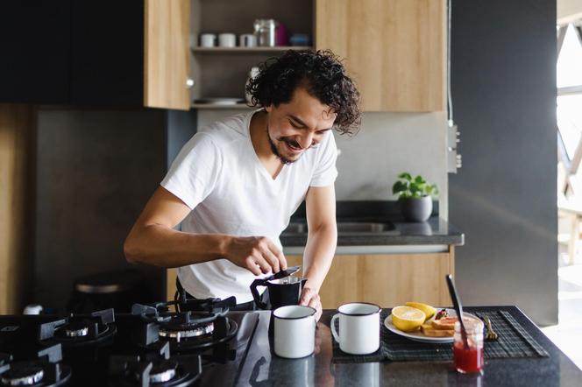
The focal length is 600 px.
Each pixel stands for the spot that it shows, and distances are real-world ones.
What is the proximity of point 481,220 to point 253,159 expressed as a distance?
2.68 metres

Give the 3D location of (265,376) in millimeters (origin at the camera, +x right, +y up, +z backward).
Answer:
(-50, -353, -1160)

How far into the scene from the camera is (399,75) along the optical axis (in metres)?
3.13

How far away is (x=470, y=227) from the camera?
410cm

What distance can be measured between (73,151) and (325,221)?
75.6 inches

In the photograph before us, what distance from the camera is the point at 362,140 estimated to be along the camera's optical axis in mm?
3506

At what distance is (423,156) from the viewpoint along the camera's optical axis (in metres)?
3.51

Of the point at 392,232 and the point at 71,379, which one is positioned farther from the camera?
the point at 392,232

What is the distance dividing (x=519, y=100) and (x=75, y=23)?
283 cm

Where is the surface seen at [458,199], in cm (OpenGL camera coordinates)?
(114, -4, -409)

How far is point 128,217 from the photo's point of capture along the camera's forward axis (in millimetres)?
3412

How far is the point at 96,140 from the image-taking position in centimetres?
339

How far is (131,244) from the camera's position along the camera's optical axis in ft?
5.13

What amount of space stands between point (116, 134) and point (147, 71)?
0.82 metres

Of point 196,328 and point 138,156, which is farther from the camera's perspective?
point 138,156

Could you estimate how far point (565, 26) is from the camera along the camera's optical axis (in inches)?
251

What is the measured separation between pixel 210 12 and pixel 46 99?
1.18 metres

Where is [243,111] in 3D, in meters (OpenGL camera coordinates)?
(-0.27, 0.46, -3.40)

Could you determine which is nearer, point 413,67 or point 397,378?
point 397,378

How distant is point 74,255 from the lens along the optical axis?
11.3 feet

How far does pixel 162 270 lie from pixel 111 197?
0.54 metres

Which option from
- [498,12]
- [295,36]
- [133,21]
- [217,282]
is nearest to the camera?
[217,282]

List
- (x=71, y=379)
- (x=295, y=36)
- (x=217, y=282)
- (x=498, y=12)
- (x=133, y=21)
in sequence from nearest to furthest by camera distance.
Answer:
(x=71, y=379), (x=217, y=282), (x=133, y=21), (x=295, y=36), (x=498, y=12)
